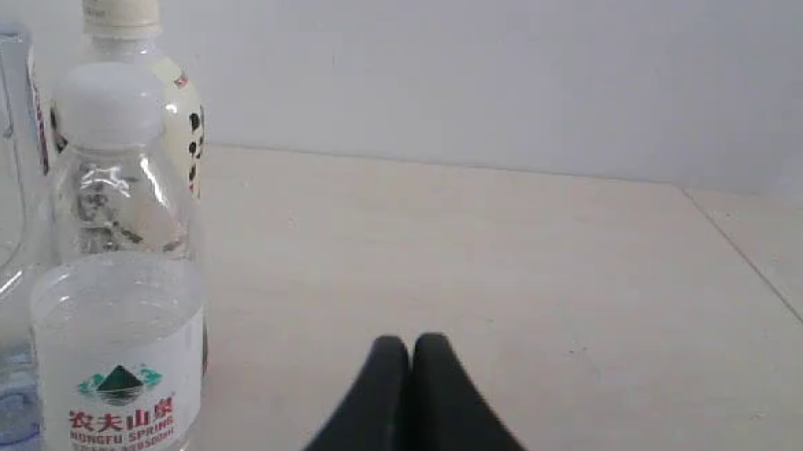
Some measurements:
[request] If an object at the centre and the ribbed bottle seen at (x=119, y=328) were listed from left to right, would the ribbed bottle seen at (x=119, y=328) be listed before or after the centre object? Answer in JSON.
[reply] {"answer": "before"}
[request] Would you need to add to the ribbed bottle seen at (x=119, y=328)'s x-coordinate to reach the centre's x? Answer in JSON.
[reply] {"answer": "yes"}
